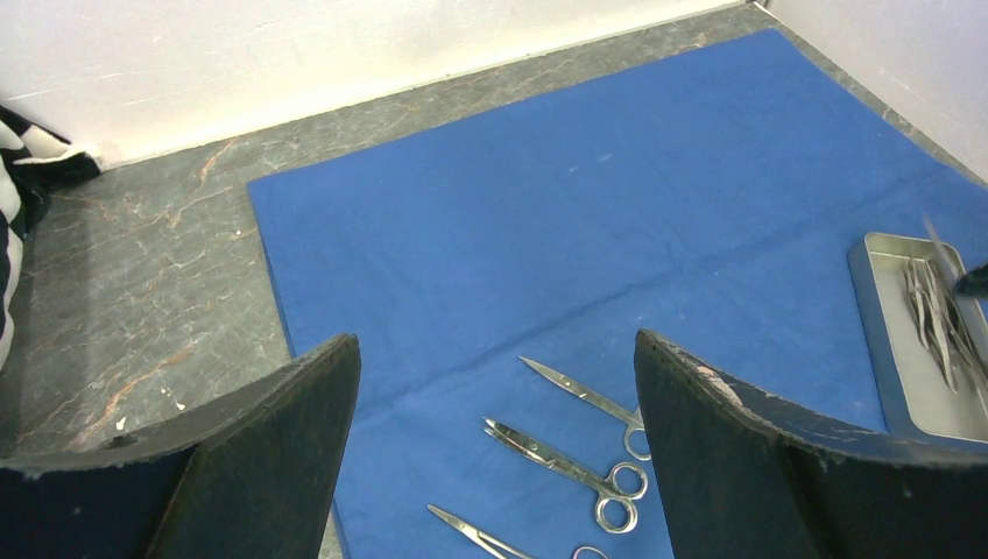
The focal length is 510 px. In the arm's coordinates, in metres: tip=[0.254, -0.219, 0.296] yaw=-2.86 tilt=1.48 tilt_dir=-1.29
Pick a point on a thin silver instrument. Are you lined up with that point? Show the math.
Thin silver instrument: at (458, 523)
Spot straight below the gripper: (493, 512)
Offset right in the image ≈ -0.026 m
Offset up in the image ≈ -0.007 m
Image right, in the arm's axes = (cos(yaw), sin(yaw)) = (cos(-2.86), sin(-2.86)) = (-0.961, -0.278)
Image up, in the arm's axes = (-sin(yaw), cos(yaw)) = (0.278, -0.961)
Move = offset right · image right + offset up · image up = -0.026 · (-0.961, -0.278) + (-0.007) · (0.278, -0.961) = (0.023, 0.014) m
Goal = tip + move = (0.254, -0.219) + (0.023, 0.014) = (0.277, -0.205) m
Length of the move = √(0.023² + 0.014²) = 0.027 m
Lined up (within 0.02 m)? 0.027 ≥ 0.02, so no
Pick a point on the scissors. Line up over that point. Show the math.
Scissors: at (598, 401)
Spot straight below the gripper: (493, 512)
Offset right in the image ≈ 0.087 m
Offset up in the image ≈ 0.086 m
Image right, in the arm's axes = (cos(yaw), sin(yaw)) = (cos(-2.86), sin(-2.86)) = (-0.961, -0.278)
Image up, in the arm's axes = (-sin(yaw), cos(yaw)) = (0.278, -0.961)
Move = offset right · image right + offset up · image up = 0.087 · (-0.961, -0.278) + 0.086 · (0.278, -0.961) = (-0.060, -0.107) m
Goal = tip + move = (0.254, -0.219) + (-0.060, -0.107) = (0.194, -0.326) m
Length of the move = √((-0.060)² + (-0.107)²) = 0.123 m
Lined up before the move (within 0.02 m)? 0.123 ≥ 0.02, so no
